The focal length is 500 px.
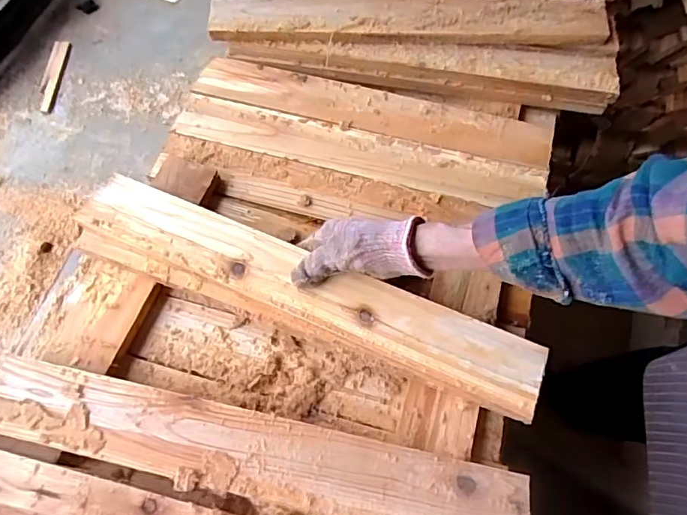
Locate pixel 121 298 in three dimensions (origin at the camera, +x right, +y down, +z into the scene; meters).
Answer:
(-0.242, 0.045, 0.549)

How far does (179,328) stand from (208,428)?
13.4 centimetres

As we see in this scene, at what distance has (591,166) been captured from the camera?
5.368ft

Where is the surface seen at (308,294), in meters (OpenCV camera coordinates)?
(-0.035, 0.037, 0.507)

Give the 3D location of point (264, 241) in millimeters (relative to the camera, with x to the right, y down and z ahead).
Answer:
(-85, -17, 539)

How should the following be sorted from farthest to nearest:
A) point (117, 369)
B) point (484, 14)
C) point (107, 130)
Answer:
point (107, 130) → point (484, 14) → point (117, 369)

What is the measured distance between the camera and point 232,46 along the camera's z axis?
748 mm

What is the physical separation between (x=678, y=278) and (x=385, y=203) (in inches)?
13.99

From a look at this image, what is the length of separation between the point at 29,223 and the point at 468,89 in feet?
7.09

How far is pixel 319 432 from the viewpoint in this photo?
1.504ft

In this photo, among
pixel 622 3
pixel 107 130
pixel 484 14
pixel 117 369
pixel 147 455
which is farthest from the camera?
pixel 107 130

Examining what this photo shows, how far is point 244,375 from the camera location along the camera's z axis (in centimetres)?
52.4

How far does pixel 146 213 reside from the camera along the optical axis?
0.56 metres

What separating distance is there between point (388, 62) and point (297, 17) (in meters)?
0.15

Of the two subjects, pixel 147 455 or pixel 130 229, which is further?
pixel 130 229

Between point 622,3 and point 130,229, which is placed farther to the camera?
point 622,3

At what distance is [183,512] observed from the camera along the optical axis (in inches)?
16.73

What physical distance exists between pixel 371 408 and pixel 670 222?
0.32m

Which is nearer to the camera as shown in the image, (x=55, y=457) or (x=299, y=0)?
(x=55, y=457)

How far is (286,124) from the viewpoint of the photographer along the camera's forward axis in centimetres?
69.4

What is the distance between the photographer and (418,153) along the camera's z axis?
26.18 inches

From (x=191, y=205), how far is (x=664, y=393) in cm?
60.6

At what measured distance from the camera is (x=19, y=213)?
2.29 meters
